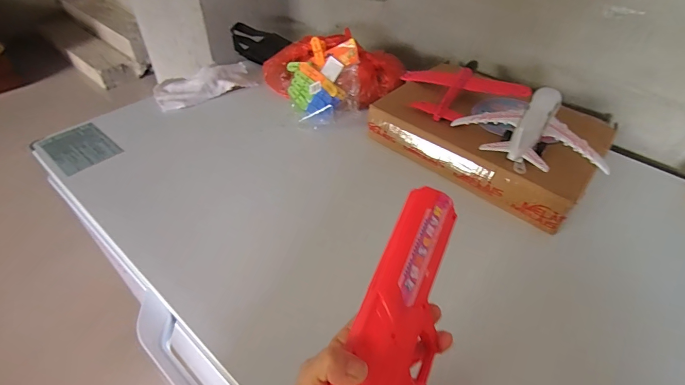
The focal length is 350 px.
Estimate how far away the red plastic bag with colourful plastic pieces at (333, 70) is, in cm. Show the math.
Opposite edges: (302, 120), (395, 56)
Actual size ≈ 24.4 cm
Size in the image = √((395 - 302)² + (120 - 56)²) = 113 px
Distance from the camera = focal length × actual size / size in the image = 350 × 24.4 / 113 = 75.6 cm
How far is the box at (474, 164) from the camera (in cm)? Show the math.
Opposite edges: (398, 87), (588, 186)
Actual size ≈ 38.9 cm
Size in the image = √((588 - 398)² + (186 - 87)²) = 214 px
Distance from the camera = focal length × actual size / size in the image = 350 × 38.9 / 214 = 63.6 cm
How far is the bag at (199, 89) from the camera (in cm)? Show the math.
Opposite edges: (155, 100), (255, 68)
Actual size ≈ 22.9 cm
Size in the image = √((255 - 155)² + (100 - 68)²) = 105 px
Distance from the camera = focal length × actual size / size in the image = 350 × 22.9 / 105 = 76.3 cm
